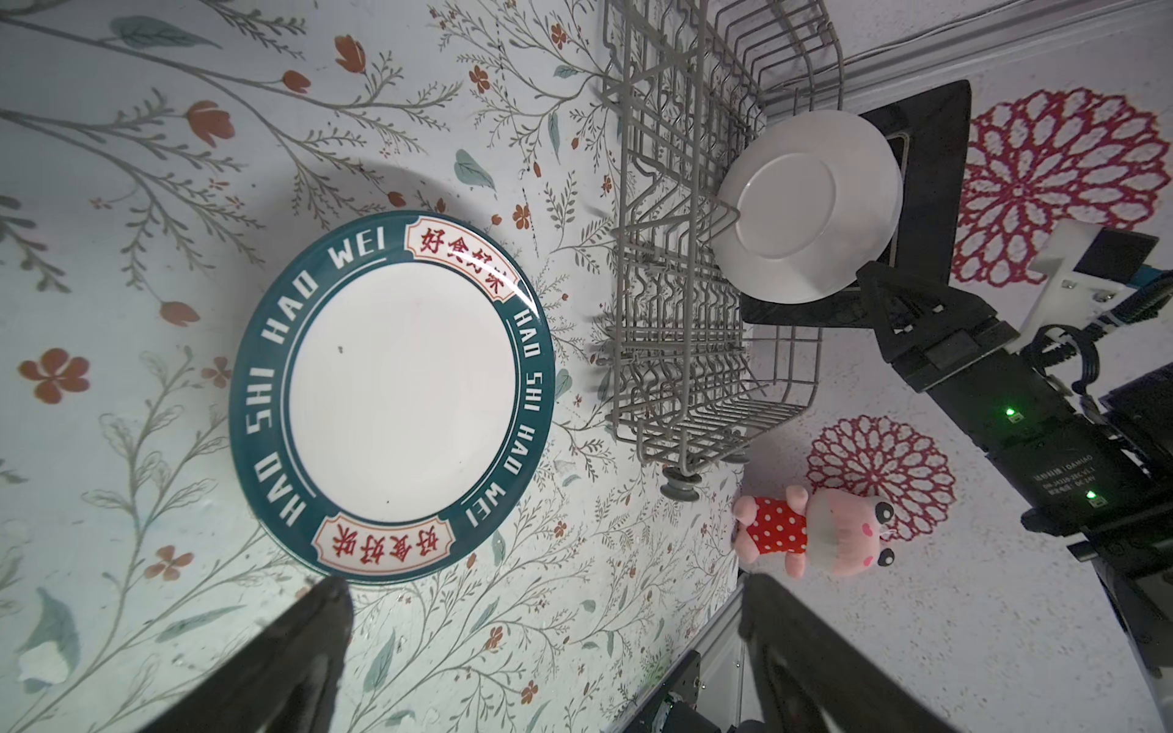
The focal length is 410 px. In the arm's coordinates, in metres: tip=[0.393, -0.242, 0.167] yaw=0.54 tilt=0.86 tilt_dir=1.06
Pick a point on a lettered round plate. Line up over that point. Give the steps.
Lettered round plate: pixel (393, 377)
Going straight down, the gripper lands at: (344, 459)
Offset right in the image ≈ 0.027 m
Offset up in the image ≈ 0.034 m
Image right, in the arm's axes = (cos(yaw), sin(yaw)) = (cos(0.54), sin(0.54)) = (0.858, 0.514)
Image up, in the arm's axes = (-sin(yaw), cos(yaw)) = (-0.514, 0.858)
Move = offset right · image right + offset up · image up = 0.027 · (0.858, 0.514) + 0.034 · (-0.514, 0.858) = (0.006, 0.043) m
Goal = tip + move = (0.393, -0.242) + (0.006, 0.043) = (0.399, -0.199) m
Length of the move = √(0.006² + 0.043²) = 0.043 m
Already lined up (within 0.02 m)? 0.043 ≥ 0.02, so no
